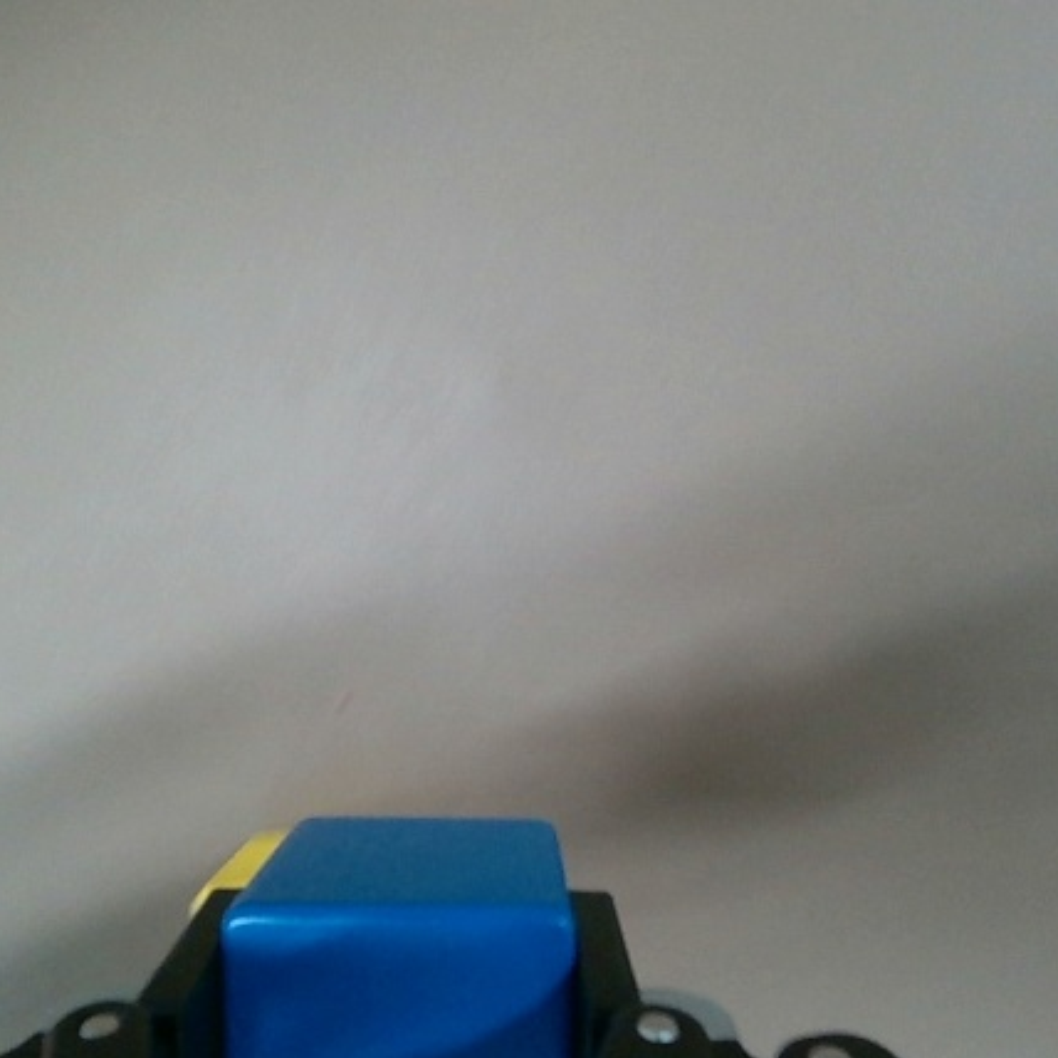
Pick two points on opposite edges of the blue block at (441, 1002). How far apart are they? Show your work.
Real size ≈ 4.8 cm
Endpoints: (223, 1002), (572, 1002)
Apparent size = 572 - 223 = 349 px
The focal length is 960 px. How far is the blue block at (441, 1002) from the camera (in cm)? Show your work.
Distance = focal length · real size / apparent size = 960 · 4.8 / 349 = 13.2 cm
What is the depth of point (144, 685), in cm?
35.1
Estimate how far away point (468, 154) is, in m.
0.305
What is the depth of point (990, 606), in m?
0.301
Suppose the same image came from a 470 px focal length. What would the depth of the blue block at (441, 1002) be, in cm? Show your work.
Distance = focal length · real size / apparent size = 470 · 4.8 / 349 = 6.5 cm
